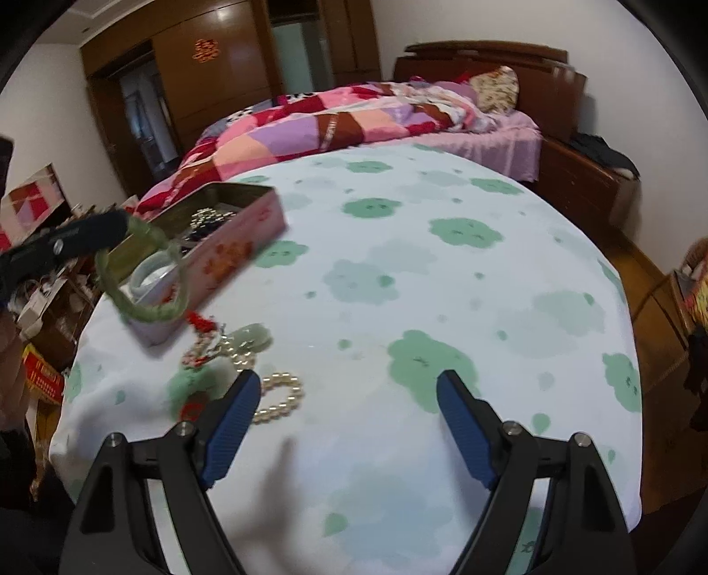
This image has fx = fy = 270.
- Please compare pixel (171,395) and pixel (473,409) and say which is nearer to the camera.
= pixel (473,409)
- How far away from the viewer does pixel (318,417) sit (cm)?
= 14.1
- What depth would a depth sensor at the camera report for pixel (372,525) (cm)?
= 9.3
- Estimate depth: pixel (311,510). Report lengths in cm.
= 10.2
